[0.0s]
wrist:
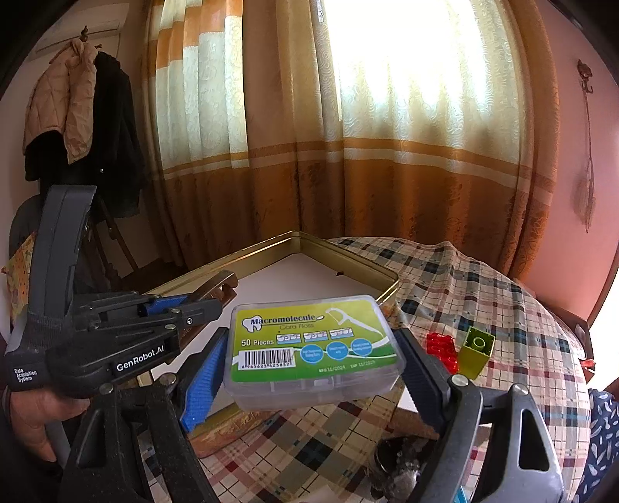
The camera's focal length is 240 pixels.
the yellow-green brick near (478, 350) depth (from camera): 6.7 inches
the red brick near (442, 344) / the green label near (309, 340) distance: 6.4 inches
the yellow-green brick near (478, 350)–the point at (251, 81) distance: 33.3 inches
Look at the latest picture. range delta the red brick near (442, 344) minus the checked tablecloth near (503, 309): -2.0 inches
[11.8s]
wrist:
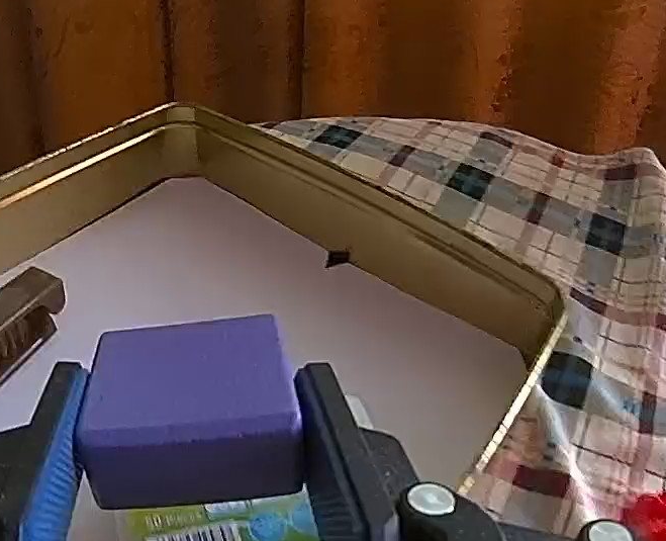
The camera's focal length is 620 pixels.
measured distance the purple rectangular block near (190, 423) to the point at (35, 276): 5.5 inches
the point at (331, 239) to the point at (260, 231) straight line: 1.3 inches
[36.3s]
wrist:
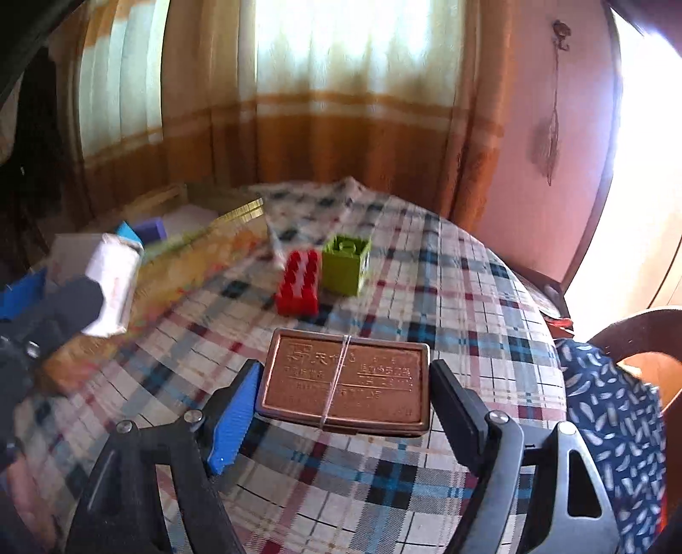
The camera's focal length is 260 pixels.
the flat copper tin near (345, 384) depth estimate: 4.1 inches
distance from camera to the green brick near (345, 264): 7.8 inches
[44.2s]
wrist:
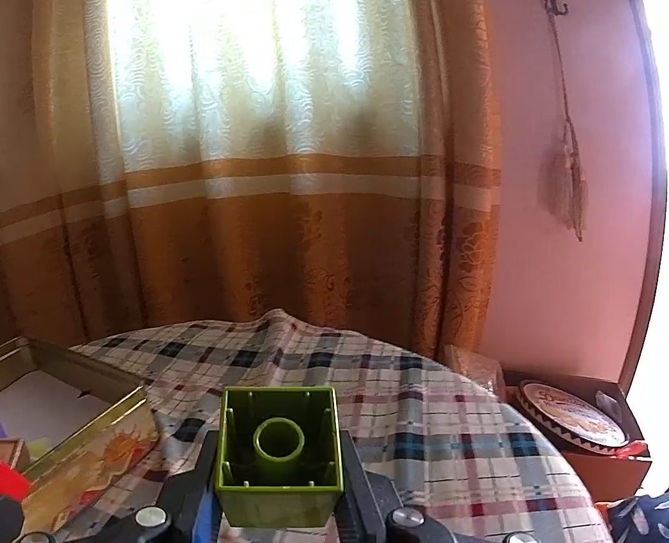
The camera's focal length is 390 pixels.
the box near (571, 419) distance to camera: 22.7 inches
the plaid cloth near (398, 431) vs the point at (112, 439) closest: The point at (112, 439)
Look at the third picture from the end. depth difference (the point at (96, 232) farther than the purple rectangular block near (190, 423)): 6.4 inches
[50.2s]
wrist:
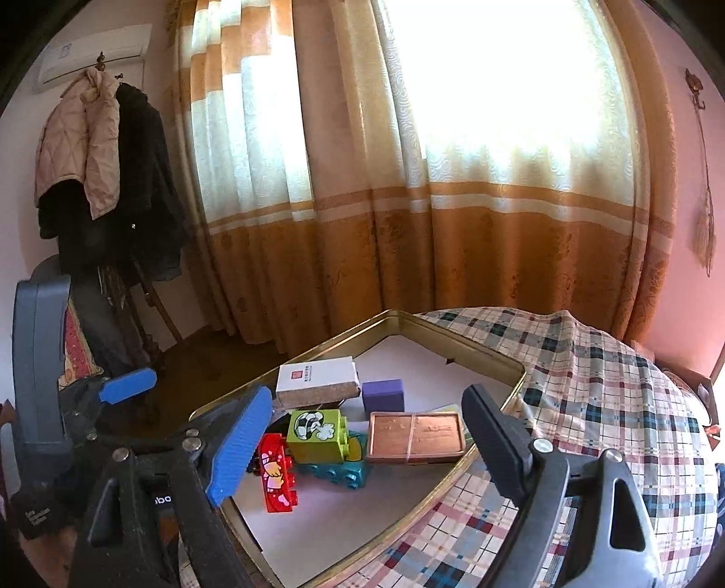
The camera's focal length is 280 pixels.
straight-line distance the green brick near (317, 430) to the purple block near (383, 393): 3.1 inches
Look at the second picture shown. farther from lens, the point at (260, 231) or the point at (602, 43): The point at (602, 43)
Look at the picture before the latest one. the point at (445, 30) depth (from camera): 19.8 inches
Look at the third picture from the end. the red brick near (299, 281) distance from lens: 8.1 inches
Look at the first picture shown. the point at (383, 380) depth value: 3.6 inches
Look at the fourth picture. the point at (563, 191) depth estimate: 26.3 inches
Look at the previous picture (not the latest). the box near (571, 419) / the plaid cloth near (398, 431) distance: 20.7 inches
